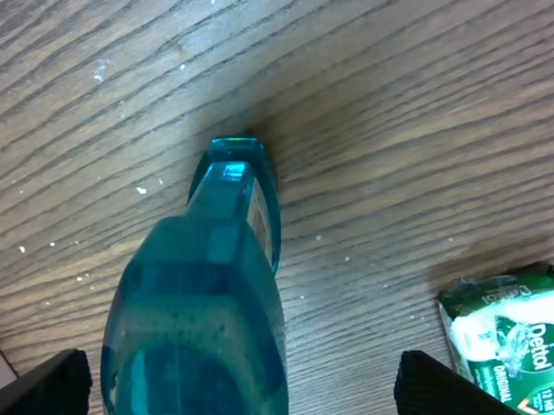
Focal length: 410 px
Would the small green packet at (510, 314) be in the half of this photo touching the neighbouring image if the neighbour went on the left? Return JSON. -> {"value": "no"}
After exchanging the positions of the small green packet at (510, 314) and the bottle at (193, 352), would the camera see the bottle at (193, 352) as the nearer of the two? Return JSON. -> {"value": "no"}
What sign is the small green packet at (510, 314)'s horizontal offset from centre if leftward counts as positive, negative or positive? Return JSON. -> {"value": "negative"}
Suppose a sound pulse were emitted from the camera. Which would it hit sooner, the bottle at (193, 352) or the small green packet at (510, 314)? Return JSON. -> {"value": "the bottle"}
